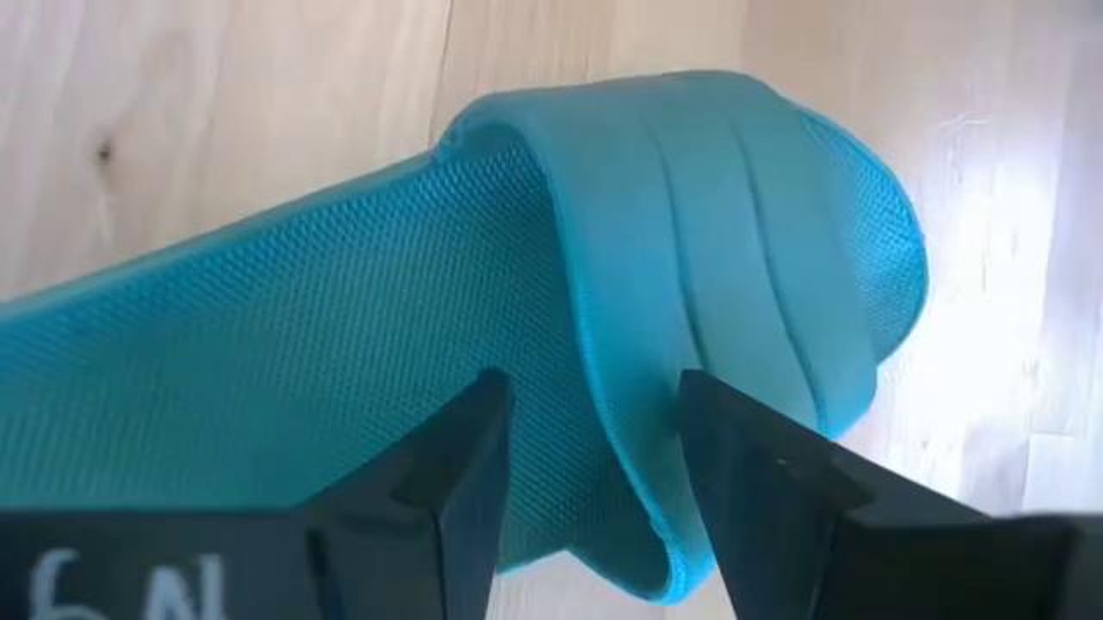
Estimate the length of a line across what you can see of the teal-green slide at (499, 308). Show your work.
Actual size ≈ 16.8 cm
Edge pixels: (142, 257), (875, 363)
Size in the image = √((875 − 142)² + (363 − 257)²) = 741 px
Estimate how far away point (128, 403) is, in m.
0.104
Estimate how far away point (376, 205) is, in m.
0.117
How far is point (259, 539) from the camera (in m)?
0.034
